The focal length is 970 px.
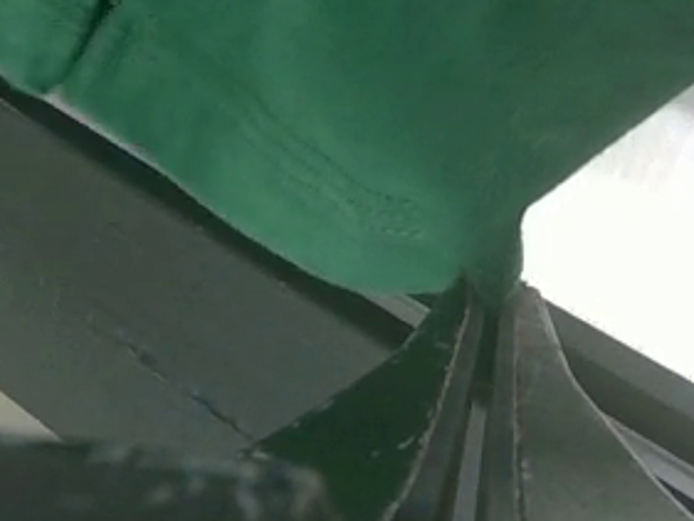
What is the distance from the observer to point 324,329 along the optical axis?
0.280 meters

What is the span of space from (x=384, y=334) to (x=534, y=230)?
0.191 ft

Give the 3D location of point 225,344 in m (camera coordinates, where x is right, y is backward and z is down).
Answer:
(-0.040, -0.303, 0.026)

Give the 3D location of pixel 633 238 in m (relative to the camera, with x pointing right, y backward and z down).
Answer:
(0.066, -0.217, -0.005)

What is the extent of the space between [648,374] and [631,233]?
0.131 ft

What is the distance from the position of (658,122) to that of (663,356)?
63 mm

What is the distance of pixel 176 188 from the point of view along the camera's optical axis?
0.281 metres

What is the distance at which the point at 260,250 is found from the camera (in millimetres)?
278

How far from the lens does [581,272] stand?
0.229 meters

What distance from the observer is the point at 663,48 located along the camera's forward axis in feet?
0.592

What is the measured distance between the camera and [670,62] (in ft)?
0.600

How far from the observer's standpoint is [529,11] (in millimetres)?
186

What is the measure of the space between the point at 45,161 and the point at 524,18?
17.4 centimetres

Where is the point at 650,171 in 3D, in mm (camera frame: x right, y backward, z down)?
(67, -206, -20)

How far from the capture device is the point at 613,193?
0.214m

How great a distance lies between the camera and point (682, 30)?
17.8cm
